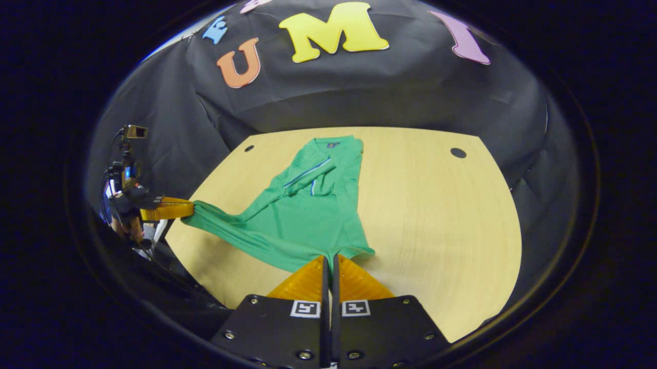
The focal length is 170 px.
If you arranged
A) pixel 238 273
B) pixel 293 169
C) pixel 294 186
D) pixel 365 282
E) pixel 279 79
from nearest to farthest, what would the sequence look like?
pixel 365 282 < pixel 238 273 < pixel 294 186 < pixel 293 169 < pixel 279 79

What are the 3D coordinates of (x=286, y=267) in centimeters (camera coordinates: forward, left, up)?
(25.4, 7.7, -15.7)

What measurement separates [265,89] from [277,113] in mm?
147

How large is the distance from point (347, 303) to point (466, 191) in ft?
1.262

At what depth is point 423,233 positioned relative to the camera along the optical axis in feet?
0.831

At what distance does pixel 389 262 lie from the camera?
0.235 m

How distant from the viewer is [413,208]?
0.295 metres

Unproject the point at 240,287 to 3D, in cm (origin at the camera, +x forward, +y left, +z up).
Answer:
(24.0, 18.1, -22.9)

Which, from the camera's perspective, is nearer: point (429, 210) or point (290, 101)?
point (429, 210)

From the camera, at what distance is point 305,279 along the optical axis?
0.098 meters

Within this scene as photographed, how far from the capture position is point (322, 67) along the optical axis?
419mm

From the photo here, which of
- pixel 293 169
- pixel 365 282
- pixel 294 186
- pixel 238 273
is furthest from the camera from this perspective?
pixel 293 169

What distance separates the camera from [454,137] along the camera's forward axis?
0.431m

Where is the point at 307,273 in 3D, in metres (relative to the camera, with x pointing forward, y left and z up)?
(0.107, 0.017, -0.072)

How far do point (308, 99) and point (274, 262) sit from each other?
2.055ft

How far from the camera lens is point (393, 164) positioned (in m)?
0.398

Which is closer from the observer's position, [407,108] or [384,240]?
[384,240]

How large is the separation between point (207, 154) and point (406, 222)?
3.281ft

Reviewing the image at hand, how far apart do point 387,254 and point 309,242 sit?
14.5 cm

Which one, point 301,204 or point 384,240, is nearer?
point 384,240

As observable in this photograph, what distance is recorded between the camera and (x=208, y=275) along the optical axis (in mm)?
264

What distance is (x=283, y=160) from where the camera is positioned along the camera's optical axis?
1.739 feet

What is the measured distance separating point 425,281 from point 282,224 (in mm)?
310
